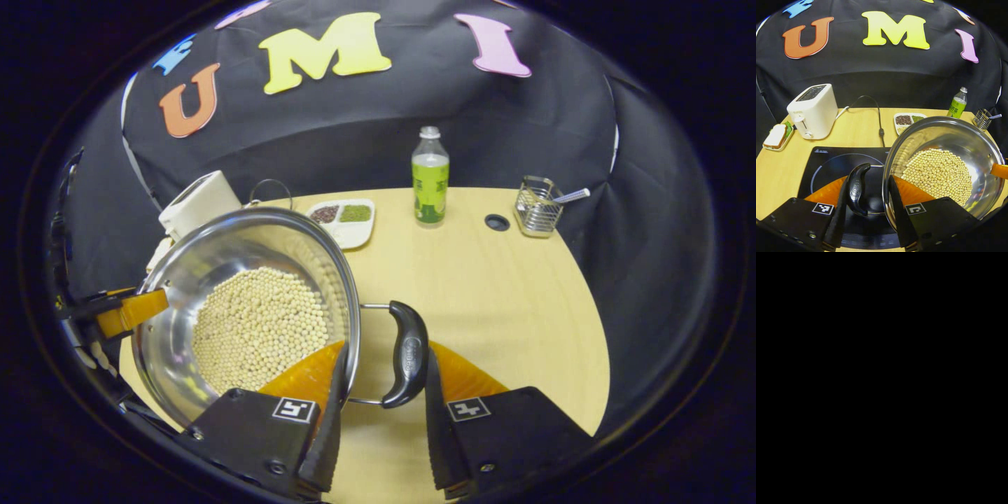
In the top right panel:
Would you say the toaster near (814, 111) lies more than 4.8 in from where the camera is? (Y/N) Y
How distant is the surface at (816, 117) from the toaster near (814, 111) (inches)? 0.9 in
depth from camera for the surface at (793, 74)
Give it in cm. 42.5 cm
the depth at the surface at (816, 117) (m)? 0.314 m
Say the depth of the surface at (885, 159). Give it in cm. 27.4 cm
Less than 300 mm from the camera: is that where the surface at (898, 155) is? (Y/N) Y
